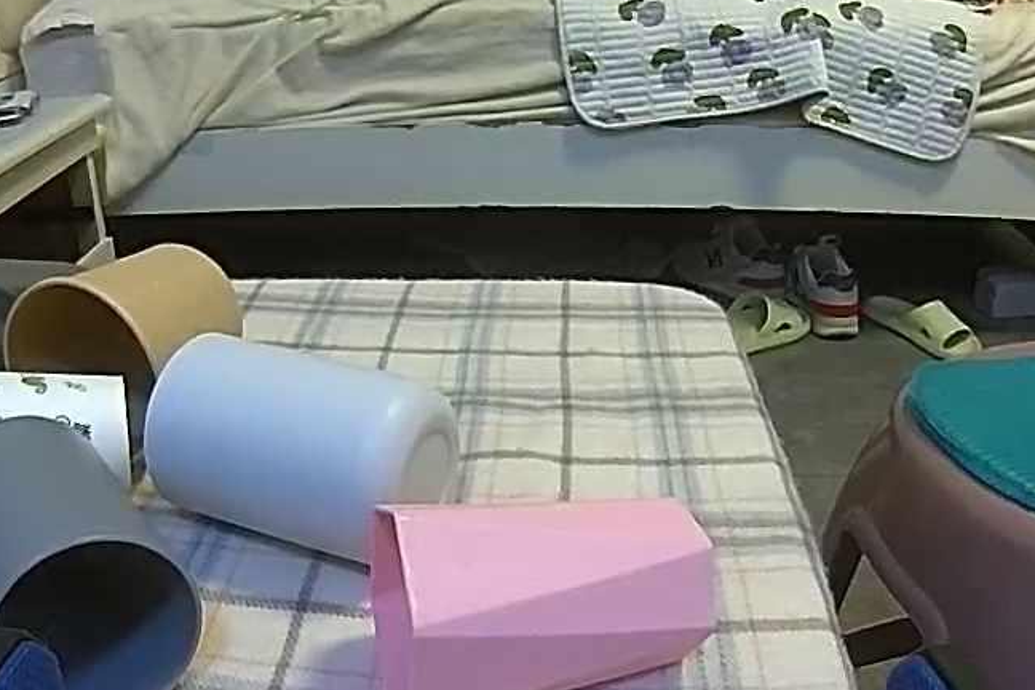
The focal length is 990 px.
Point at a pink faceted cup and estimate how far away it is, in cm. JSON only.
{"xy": [543, 604], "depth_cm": 26.5}
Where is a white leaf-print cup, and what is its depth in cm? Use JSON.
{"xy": [32, 396], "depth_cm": 35.8}
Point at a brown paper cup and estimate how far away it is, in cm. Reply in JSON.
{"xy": [120, 309], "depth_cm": 38.8}
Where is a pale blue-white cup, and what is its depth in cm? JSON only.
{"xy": [304, 444], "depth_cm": 33.3}
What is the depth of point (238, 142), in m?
1.49
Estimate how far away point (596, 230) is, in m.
1.74
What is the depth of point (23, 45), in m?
1.50
